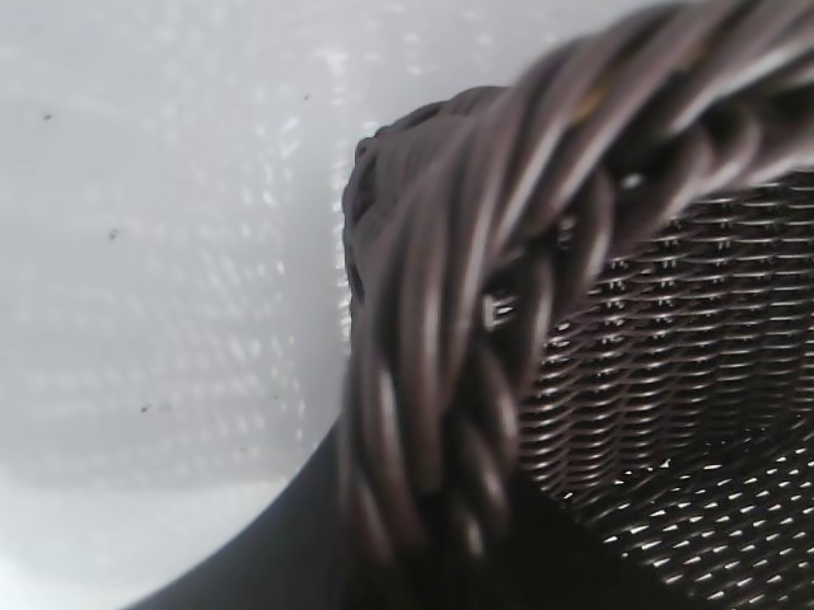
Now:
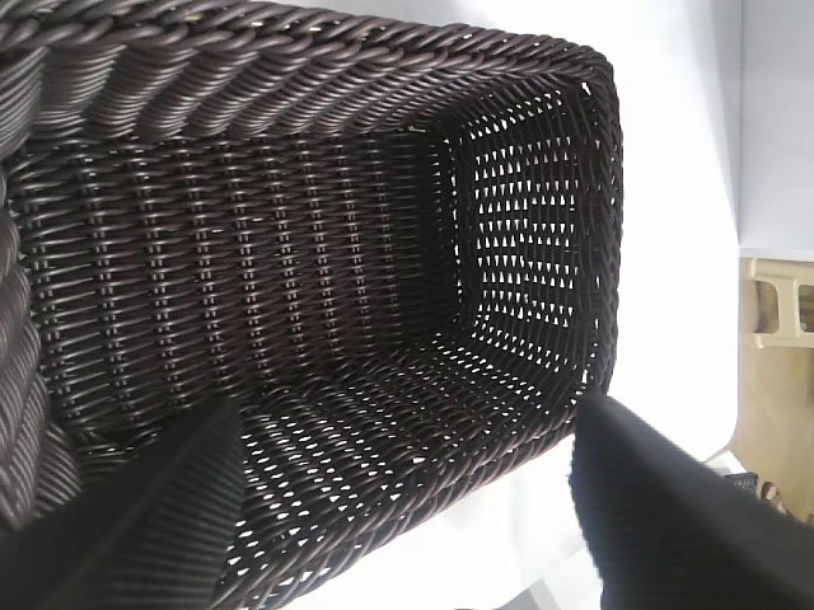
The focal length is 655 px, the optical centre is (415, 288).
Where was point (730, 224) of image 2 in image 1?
out of view
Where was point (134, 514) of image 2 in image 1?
on the gripper
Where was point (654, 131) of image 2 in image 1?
out of view
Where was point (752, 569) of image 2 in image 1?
on the gripper
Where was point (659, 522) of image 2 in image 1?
on the gripper
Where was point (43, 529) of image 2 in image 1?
on the gripper
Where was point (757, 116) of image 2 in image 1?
out of view
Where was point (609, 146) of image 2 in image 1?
out of view
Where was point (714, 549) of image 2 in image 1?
on the gripper
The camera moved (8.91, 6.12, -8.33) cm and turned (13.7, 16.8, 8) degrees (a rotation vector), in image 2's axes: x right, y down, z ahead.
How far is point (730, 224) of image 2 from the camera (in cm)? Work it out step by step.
Match in image 1: out of view, so can't triangulate
Depth ≈ 65.2 cm
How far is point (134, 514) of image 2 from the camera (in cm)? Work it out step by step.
Match in image 1: it moves with the camera, so can't triangulate
Depth ≈ 7.3 cm
